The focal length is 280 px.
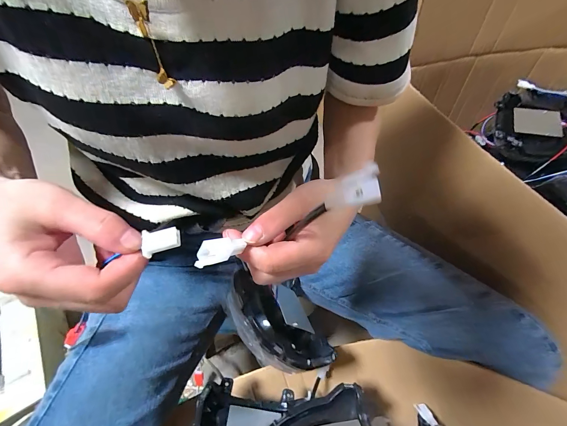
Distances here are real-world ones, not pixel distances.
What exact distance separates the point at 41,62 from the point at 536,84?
2.568 feet

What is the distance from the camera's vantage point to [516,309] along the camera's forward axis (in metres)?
0.304

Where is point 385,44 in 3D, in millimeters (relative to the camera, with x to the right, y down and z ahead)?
(84, -138, 230)

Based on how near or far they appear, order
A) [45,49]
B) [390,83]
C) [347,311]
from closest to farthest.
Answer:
[45,49] → [390,83] → [347,311]

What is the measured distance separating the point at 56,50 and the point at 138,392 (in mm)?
309

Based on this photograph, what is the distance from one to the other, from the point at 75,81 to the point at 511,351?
44.9cm

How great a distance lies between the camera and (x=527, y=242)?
31.6 centimetres

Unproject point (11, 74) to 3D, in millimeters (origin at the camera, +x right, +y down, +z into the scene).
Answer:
(-191, -97, 197)

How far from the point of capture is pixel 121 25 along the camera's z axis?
0.171 m

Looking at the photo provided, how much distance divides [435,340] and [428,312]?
3.1cm

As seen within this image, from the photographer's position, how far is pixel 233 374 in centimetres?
65.3

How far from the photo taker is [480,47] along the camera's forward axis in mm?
530

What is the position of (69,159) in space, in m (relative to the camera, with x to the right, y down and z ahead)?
(-0.254, -0.064, 0.333)

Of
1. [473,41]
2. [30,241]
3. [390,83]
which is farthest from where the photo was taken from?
[473,41]

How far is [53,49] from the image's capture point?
17.0 cm

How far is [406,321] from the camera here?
34.5 cm

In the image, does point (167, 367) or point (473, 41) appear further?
point (473, 41)

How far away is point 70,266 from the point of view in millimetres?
140

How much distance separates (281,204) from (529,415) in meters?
0.312

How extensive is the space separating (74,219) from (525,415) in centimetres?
40.7

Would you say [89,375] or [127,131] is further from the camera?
[89,375]

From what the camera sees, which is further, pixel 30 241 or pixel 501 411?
pixel 501 411

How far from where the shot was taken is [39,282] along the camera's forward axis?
0.134 metres
